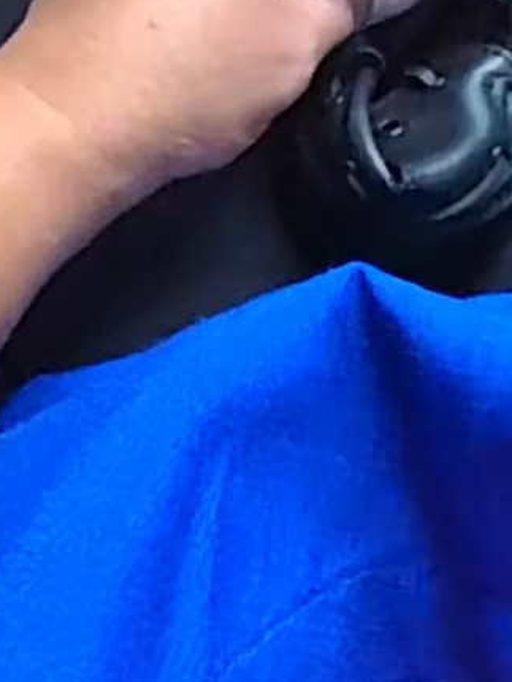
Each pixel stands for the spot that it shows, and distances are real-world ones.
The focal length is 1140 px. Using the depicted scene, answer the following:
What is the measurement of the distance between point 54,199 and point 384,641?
0.119 meters

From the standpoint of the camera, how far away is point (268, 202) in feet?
1.066

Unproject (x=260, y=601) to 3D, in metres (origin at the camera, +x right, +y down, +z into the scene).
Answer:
(0.001, 0.036, 0.170)

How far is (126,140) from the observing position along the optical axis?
0.836 feet

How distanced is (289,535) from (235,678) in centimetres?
2.1

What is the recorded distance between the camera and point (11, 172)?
24.5cm

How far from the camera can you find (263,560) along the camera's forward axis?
17.0cm

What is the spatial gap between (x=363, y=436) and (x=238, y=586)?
3.0 centimetres

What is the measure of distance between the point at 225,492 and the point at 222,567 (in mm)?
10

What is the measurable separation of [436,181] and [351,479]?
12.5cm

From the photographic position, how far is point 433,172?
0.928ft

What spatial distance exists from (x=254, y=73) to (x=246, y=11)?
0.015 metres

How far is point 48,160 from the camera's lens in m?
0.248

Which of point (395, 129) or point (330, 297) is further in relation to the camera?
point (395, 129)

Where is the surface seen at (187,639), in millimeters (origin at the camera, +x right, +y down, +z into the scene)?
(-9, 39, 158)

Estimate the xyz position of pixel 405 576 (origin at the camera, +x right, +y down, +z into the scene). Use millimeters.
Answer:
(23, 36, 186)

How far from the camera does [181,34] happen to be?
0.252 meters

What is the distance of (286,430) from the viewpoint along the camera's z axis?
0.168 metres

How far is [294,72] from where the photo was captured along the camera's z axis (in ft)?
0.895
